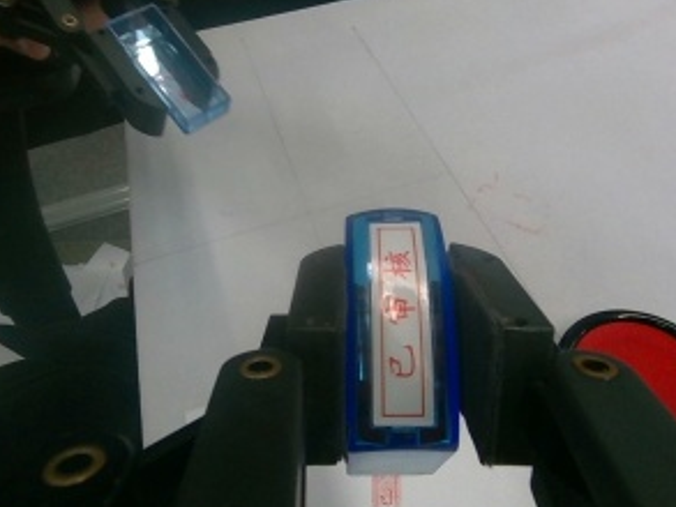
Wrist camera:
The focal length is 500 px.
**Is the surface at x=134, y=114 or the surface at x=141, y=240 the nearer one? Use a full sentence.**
For the surface at x=134, y=114 versus the surface at x=141, y=240, closer to the camera is the surface at x=134, y=114.

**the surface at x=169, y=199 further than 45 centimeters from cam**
No.

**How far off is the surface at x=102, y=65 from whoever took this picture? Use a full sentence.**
Seen from the camera, the surface at x=102, y=65 lies at a depth of 19.2 centimeters.

